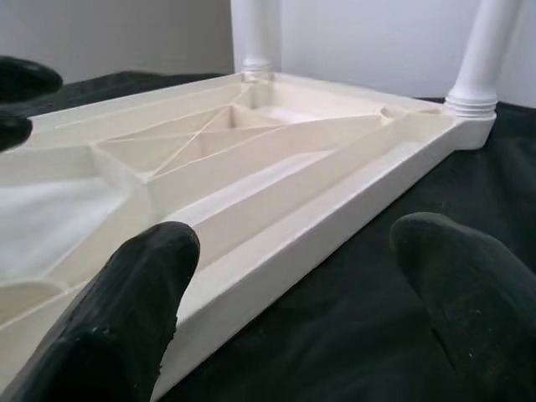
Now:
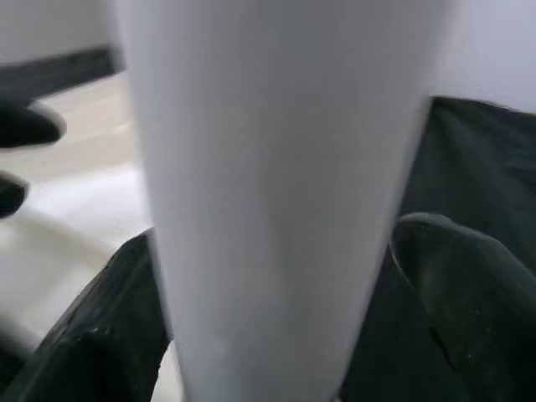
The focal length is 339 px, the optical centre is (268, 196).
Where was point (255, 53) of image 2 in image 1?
out of view
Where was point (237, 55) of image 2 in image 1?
out of view
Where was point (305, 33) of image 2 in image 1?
out of view
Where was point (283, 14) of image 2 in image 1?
out of view
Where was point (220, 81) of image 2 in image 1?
out of view
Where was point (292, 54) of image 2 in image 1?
out of view
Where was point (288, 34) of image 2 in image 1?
out of view
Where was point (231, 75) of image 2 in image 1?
out of view
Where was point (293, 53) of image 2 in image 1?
out of view
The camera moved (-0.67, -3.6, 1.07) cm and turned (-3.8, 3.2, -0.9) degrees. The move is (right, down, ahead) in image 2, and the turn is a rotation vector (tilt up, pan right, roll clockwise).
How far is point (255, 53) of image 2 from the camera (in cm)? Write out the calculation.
Match in image 1: out of view, so can't triangulate
Estimated depth ≈ 4.5 cm
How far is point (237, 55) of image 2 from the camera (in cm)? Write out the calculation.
Match in image 1: out of view, so can't triangulate
Estimated depth ≈ 4.5 cm
